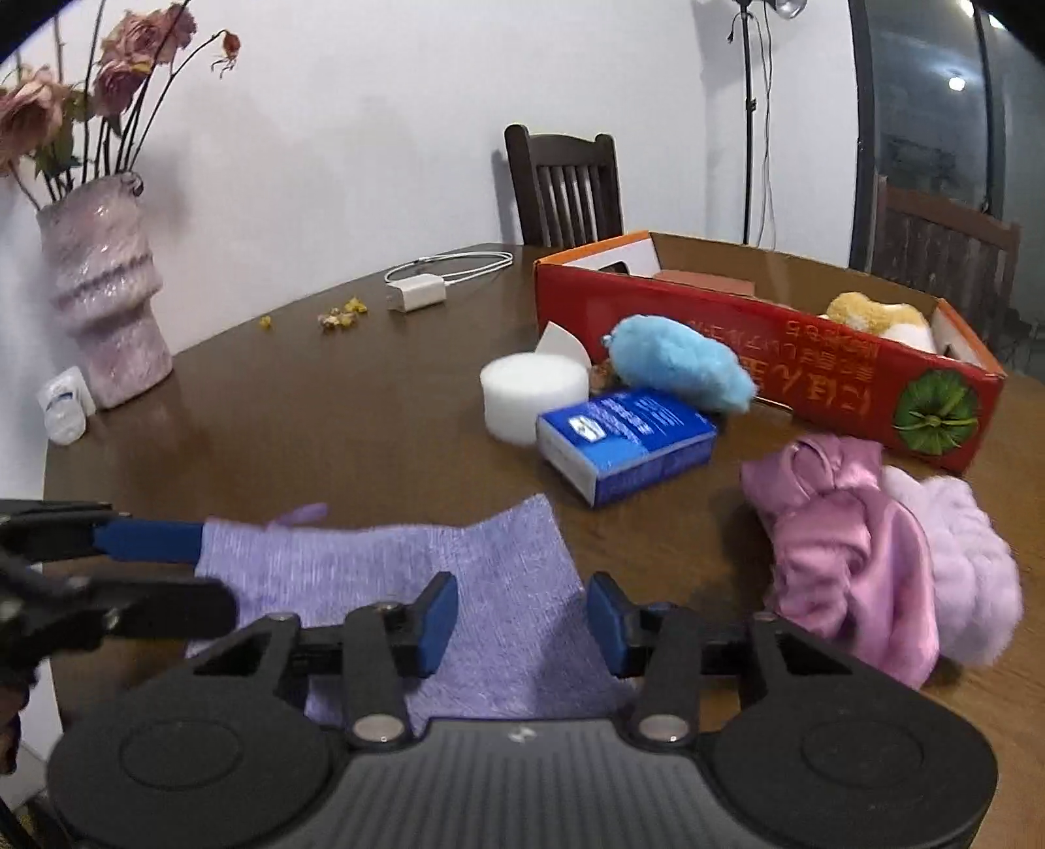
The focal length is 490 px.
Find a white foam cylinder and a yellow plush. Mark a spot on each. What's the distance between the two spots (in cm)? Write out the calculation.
White foam cylinder: at (533, 396), depth ≈ 24.6 cm
Yellow plush: at (869, 314), depth ≈ 32.2 cm
Gap in the image plane ≈ 30.7 cm
Depth gap = 32.2 − 24.6 = 7.6 cm
Distance = √(gap in the image plane² + depth gap²) = √(30.7² + 7.6²) = 31.6 cm
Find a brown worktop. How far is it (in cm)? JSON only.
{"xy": [327, 425], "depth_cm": 29.7}
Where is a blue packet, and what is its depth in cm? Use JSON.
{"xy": [627, 445], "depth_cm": 21.1}
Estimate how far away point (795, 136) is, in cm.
125.0
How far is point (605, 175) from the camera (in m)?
1.009
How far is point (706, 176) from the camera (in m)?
1.566
